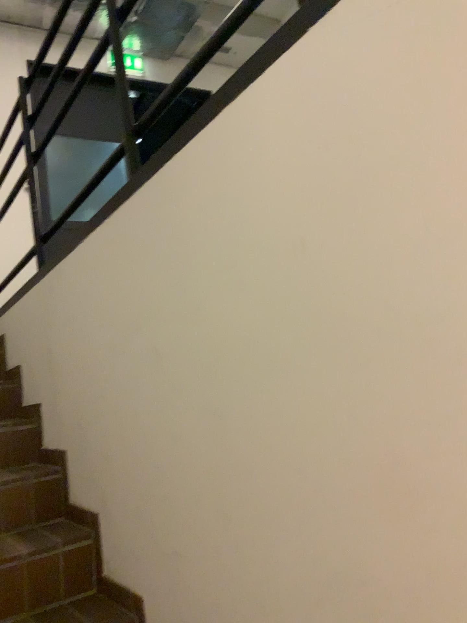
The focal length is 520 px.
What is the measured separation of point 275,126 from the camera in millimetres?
929

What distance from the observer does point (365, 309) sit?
0.77 metres

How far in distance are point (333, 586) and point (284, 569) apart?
0.12 m

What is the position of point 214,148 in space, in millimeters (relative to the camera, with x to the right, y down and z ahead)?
(-39, -329, 1093)

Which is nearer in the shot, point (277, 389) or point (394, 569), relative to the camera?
point (394, 569)

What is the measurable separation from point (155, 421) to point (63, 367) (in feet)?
2.55

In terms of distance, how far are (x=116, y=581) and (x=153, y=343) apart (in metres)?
0.78

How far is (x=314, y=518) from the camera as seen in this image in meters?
0.87

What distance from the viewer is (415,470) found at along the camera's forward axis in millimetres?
704

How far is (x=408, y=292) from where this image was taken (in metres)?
0.71

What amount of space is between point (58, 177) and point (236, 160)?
3849mm

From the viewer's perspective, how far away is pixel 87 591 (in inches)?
62.9

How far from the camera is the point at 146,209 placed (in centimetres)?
139

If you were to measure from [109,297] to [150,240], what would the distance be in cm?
32

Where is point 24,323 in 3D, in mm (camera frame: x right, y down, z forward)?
(-975, 89, 2434)

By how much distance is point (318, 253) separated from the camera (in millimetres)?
843

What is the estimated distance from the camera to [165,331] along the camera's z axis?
50.9 inches

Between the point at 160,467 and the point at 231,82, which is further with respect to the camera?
the point at 160,467

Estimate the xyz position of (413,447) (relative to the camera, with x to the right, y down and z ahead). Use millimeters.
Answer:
(246, 194, 706)

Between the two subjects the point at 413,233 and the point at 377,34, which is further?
the point at 377,34

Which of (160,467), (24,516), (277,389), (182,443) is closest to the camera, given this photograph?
(277,389)

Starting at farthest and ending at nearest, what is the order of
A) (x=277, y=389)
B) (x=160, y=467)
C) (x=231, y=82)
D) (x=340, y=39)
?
(x=160, y=467), (x=231, y=82), (x=277, y=389), (x=340, y=39)

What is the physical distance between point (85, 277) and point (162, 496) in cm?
79
